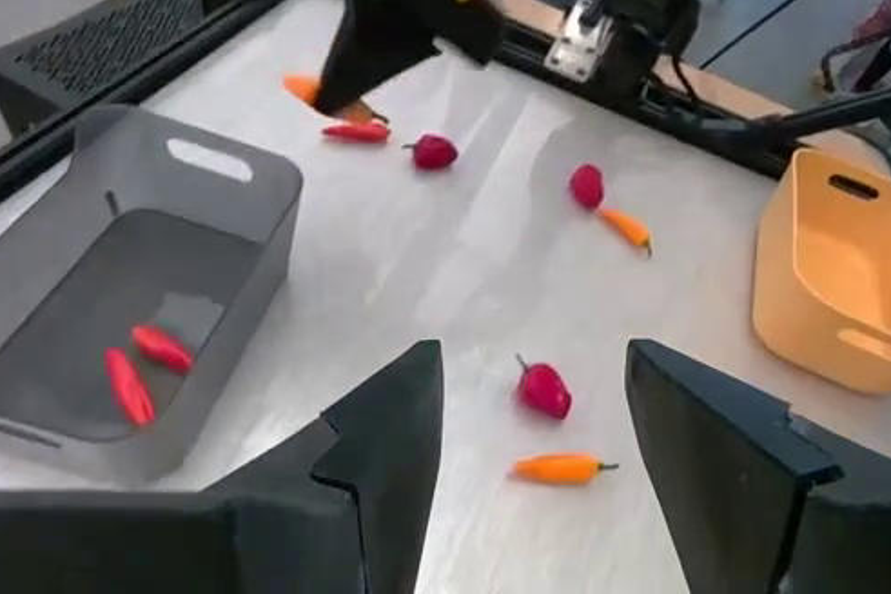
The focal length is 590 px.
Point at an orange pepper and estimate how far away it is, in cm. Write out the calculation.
Location: (563, 469)
Edges: (512, 468), (616, 468)
Apparent size = 616 − 512 = 104 px
Actual size ≈ 6.8 cm
Depth = focal length × actual size / apparent size = 590 × 6.8 / 104 = 38.6 cm
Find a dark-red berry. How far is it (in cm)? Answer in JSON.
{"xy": [541, 391], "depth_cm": 37.9}
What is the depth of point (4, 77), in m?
0.86
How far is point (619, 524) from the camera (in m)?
0.36
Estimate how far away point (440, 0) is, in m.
0.25
